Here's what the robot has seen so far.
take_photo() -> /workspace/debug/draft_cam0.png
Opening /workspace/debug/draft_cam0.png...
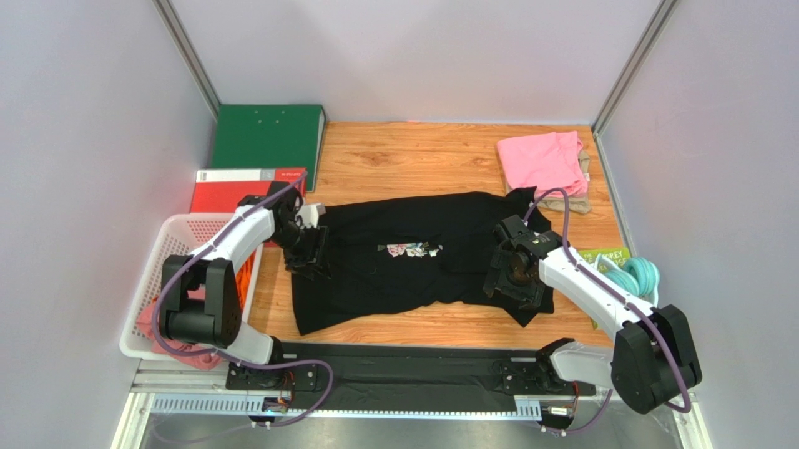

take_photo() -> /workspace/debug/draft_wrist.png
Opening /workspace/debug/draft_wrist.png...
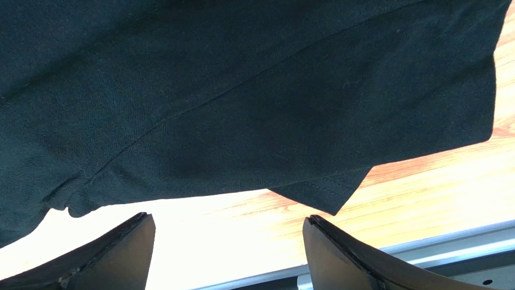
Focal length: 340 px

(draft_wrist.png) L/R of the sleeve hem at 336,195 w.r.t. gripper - Right.
